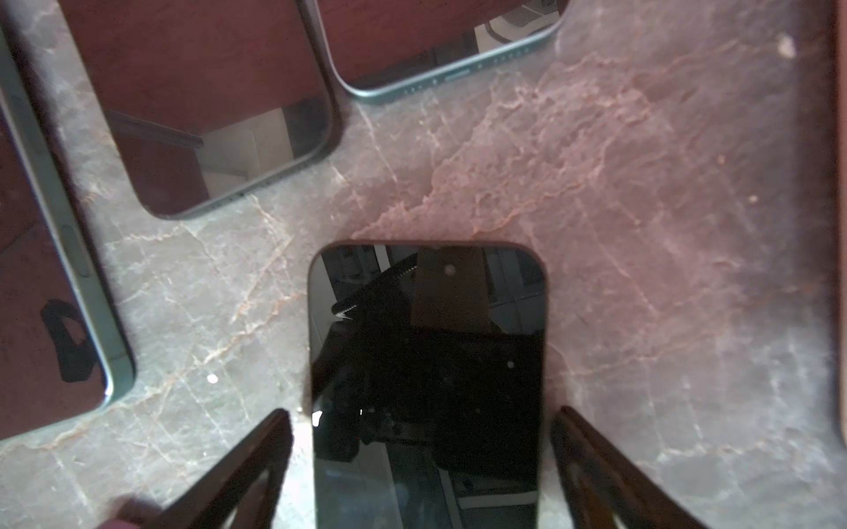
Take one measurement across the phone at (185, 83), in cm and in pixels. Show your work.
Physical span ≈ 7.1 cm
Edges: (105, 116), (309, 34)
Apparent span = sqrt((309 - 105)^2 + (116 - 34)^2) = 220 px
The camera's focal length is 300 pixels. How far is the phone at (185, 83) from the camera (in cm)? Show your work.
Depth = focal length * physical span / apparent span = 300 * 7.1 / 220 = 9.7 cm
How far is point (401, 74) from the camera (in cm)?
8.7
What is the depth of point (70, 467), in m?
0.11
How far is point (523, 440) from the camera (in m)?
0.10
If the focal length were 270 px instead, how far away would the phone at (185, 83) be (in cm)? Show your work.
Depth = focal length * physical span / apparent span = 270 * 7.1 / 220 = 8.7 cm
